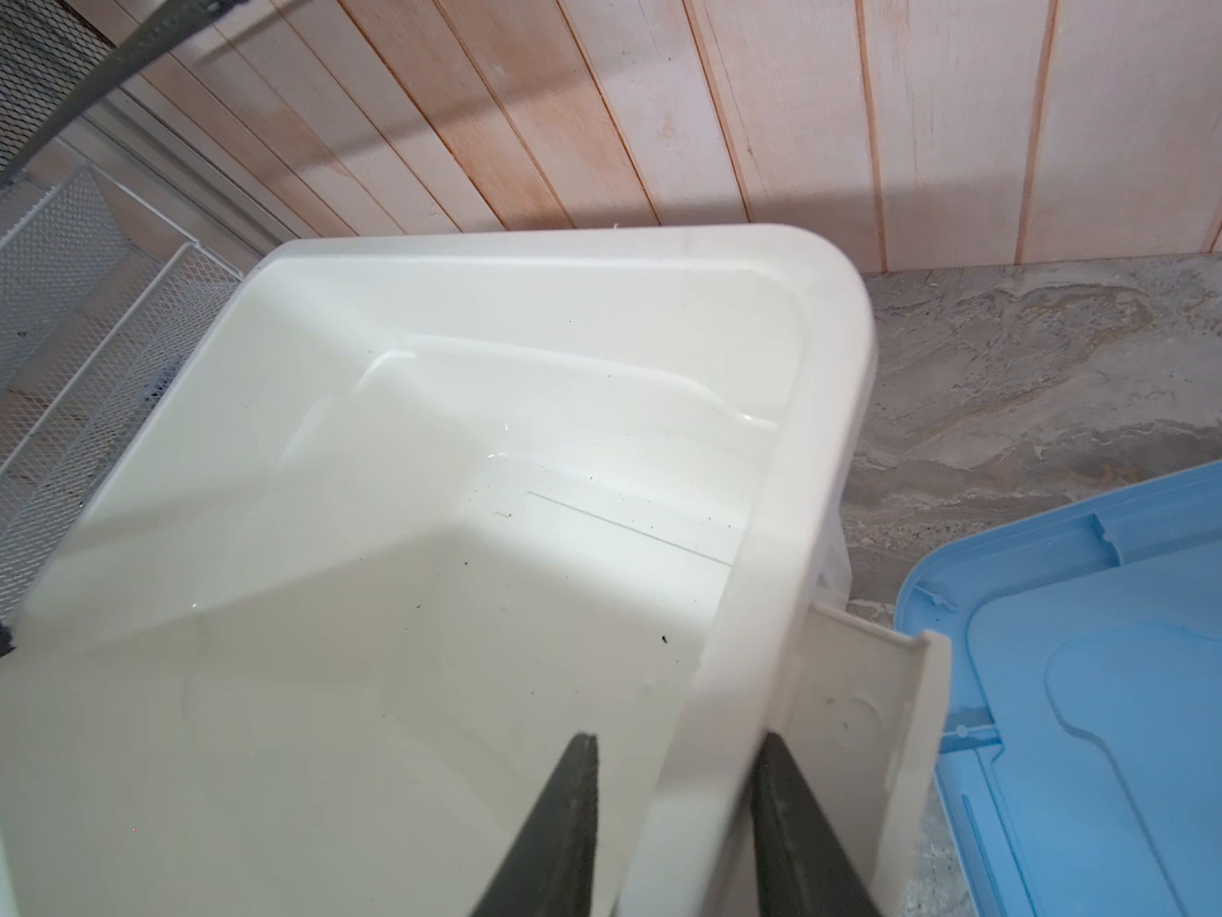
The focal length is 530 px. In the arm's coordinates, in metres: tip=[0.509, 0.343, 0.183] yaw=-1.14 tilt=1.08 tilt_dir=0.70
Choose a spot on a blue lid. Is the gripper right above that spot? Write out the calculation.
Blue lid: pixel (1205, 633)
Going straight down, the gripper lands at: (667, 761)
Gap right in the picture ≈ 0.140 m
Gap up in the picture ≈ 0.043 m
Picture right, in the arm's axes = (cos(yaw), sin(yaw)) = (cos(-1.14), sin(-1.14)) = (0.418, -0.909)
Picture up, in the arm's axes = (-sin(yaw), cos(yaw)) = (0.909, 0.418)
Move = gap right · picture right + gap up · picture up = 0.140 · (0.418, -0.909) + 0.043 · (0.909, 0.418) = (0.098, -0.109) m
New position = tip + move = (0.509, 0.343) + (0.098, -0.109) = (0.607, 0.234) m
Length of the move = √(0.098² + (-0.109)²) = 0.147 m
Lined up (within 0.02 m)? 0.147 ≥ 0.02, so no
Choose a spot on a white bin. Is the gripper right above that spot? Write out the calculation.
White bin: pixel (456, 524)
Going straight down, the gripper lands at: (667, 761)
Gap right in the picture ≈ -0.230 m
Gap up in the picture ≈ 0.150 m
Picture right, in the arm's axes = (cos(yaw), sin(yaw)) = (cos(-1.14), sin(-1.14)) = (0.418, -0.909)
Picture up, in the arm's axes = (-sin(yaw), cos(yaw)) = (0.909, 0.418)
Move = gap right · picture right + gap up · picture up = -0.230 · (0.418, -0.909) + 0.150 · (0.909, 0.418) = (0.040, 0.272) m
New position = tip + move = (0.509, 0.343) + (0.040, 0.272) = (0.549, 0.615) m
Length of the move = √(0.040² + 0.272²) = 0.275 m
Lined up (within 0.02 m)? 0.275 ≥ 0.02, so no
